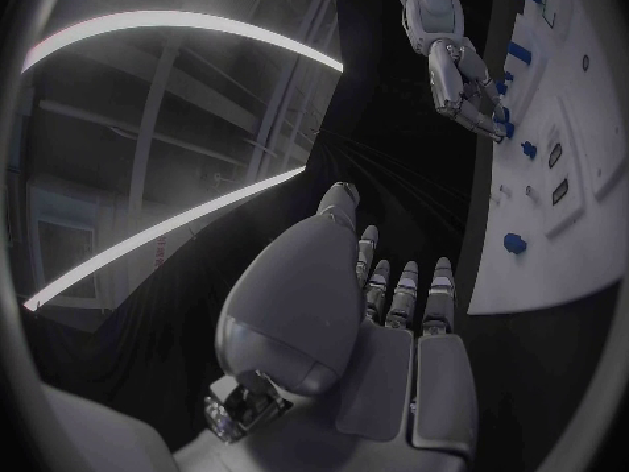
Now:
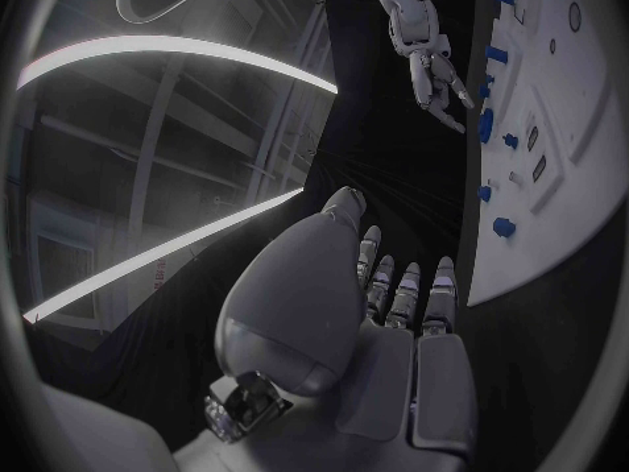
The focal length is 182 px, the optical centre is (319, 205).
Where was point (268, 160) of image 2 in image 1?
[270, 137]
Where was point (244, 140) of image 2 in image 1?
[246, 116]
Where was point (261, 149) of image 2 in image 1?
[263, 125]
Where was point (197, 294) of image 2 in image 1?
[195, 275]
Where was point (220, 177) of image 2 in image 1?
[221, 153]
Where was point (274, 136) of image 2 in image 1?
[277, 112]
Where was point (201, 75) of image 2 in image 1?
[202, 50]
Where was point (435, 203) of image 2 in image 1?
[439, 193]
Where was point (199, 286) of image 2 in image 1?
[198, 267]
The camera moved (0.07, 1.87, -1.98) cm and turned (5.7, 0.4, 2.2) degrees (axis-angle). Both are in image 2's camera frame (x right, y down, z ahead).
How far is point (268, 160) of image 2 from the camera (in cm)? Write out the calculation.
Match in image 1: (270, 137)
Lens distortion: too large to triangulate
Estimated depth: about 239.9 cm
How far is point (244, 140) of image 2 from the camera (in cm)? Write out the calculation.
Match in image 1: (246, 116)
Lens distortion: too large to triangulate
Estimated depth: about 212.5 cm
